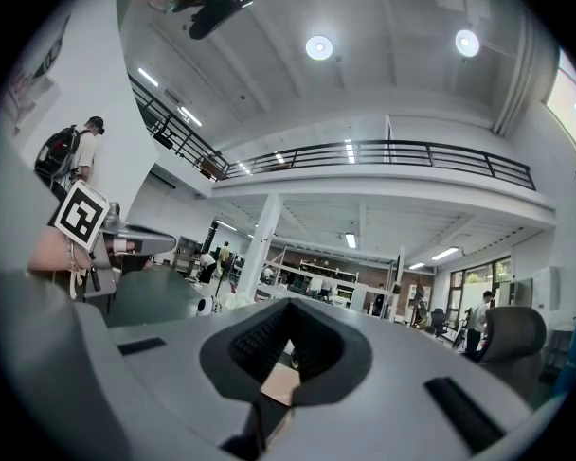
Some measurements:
1. As seen in the photo, which lies farther from the camera: the spot at (270, 231) or the spot at (232, 147)?
The spot at (232, 147)
2. What's the extra depth of the spot at (202, 226) beyond the spot at (169, 193) (feet)?
~4 feet
3. How distant is the spot at (270, 231) from the spot at (373, 107) (feet)?
~13 feet
